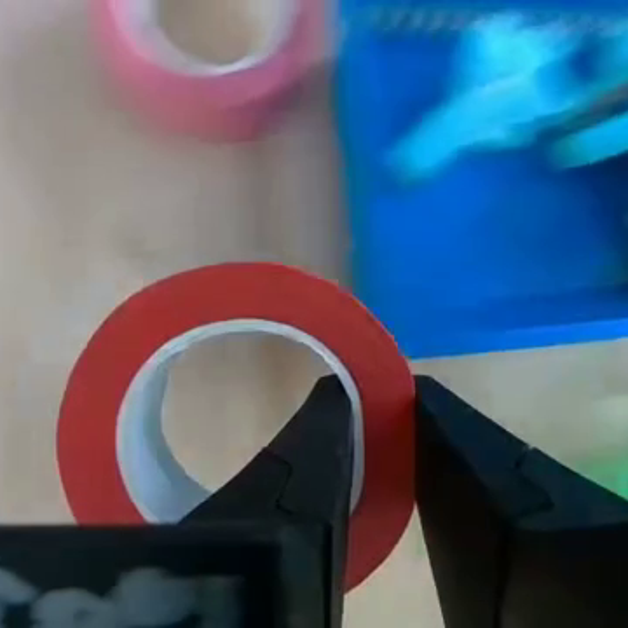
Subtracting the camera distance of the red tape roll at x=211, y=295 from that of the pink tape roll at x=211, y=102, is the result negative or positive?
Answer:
Positive.
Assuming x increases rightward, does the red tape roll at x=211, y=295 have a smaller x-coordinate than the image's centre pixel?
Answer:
Yes.
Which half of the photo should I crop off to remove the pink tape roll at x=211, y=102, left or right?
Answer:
Left.
